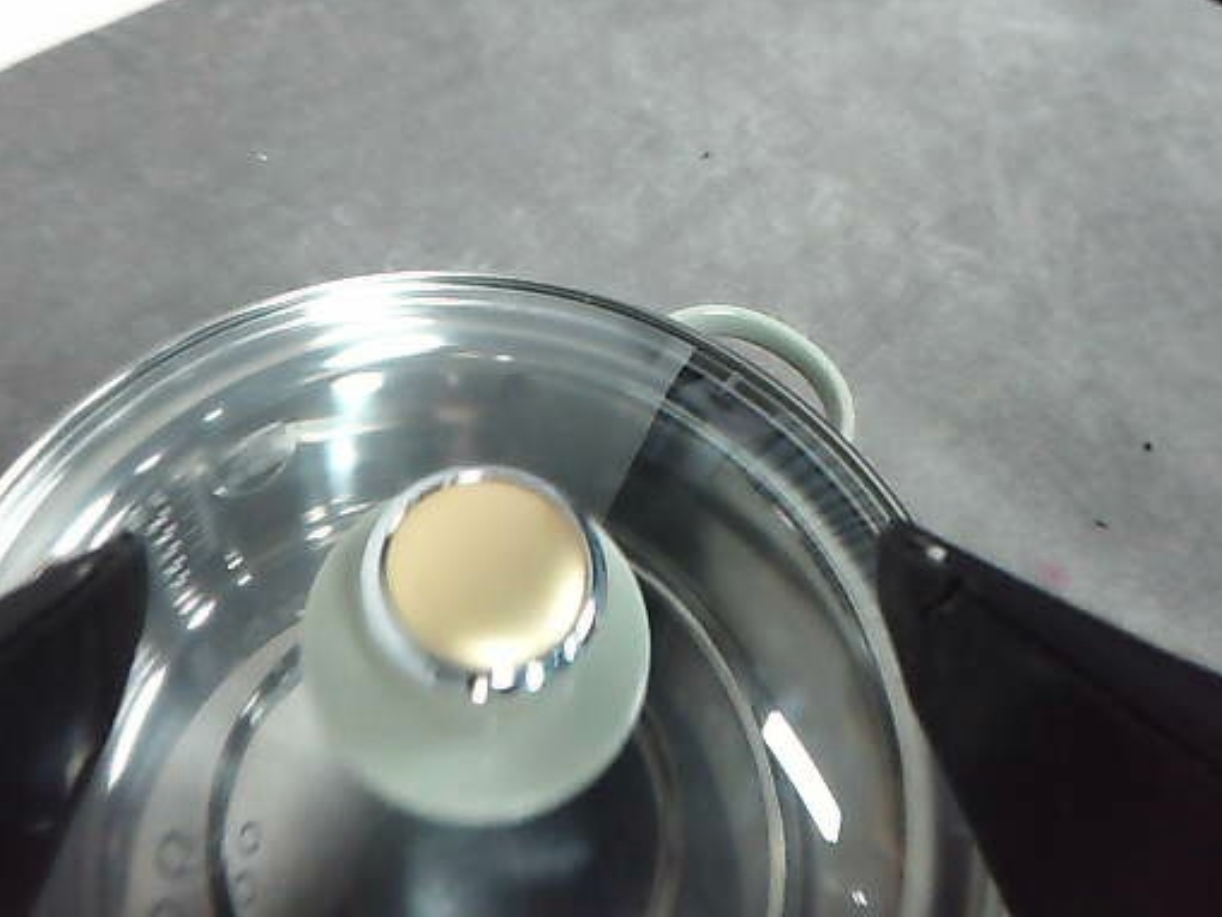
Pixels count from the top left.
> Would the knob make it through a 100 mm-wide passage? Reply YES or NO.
YES
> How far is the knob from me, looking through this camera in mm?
~197 mm
